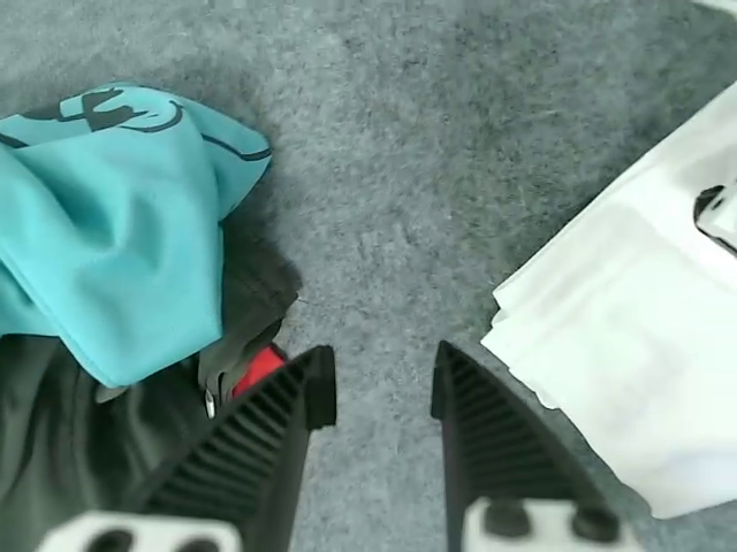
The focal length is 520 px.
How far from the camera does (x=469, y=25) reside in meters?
0.240

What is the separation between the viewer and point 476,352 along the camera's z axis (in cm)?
25.7

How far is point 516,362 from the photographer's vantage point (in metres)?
0.250

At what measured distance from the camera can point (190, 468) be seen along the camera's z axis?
0.294ft

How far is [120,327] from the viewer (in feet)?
0.576

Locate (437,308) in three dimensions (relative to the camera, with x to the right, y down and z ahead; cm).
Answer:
(3.8, 1.8, 25.5)

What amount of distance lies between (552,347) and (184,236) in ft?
0.550

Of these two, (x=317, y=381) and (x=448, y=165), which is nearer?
(x=317, y=381)

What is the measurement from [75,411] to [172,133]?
0.368 feet

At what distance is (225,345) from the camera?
0.715 feet

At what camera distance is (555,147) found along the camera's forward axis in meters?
0.243

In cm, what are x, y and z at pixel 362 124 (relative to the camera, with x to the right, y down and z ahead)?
(0.2, -7.1, 25.0)

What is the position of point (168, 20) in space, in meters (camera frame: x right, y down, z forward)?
(-0.090, -0.120, 0.249)

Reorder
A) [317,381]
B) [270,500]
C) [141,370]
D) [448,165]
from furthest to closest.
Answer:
[448,165], [141,370], [317,381], [270,500]

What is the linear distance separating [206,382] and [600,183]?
0.641ft

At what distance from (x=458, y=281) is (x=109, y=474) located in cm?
16.9

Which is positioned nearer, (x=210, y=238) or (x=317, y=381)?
(x=317, y=381)

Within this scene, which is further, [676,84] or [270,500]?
[676,84]

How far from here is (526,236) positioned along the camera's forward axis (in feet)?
0.813

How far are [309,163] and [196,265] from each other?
0.090 metres

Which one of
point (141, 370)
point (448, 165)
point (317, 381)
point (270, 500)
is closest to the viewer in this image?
point (270, 500)

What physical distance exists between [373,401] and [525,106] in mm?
158

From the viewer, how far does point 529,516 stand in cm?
7.6
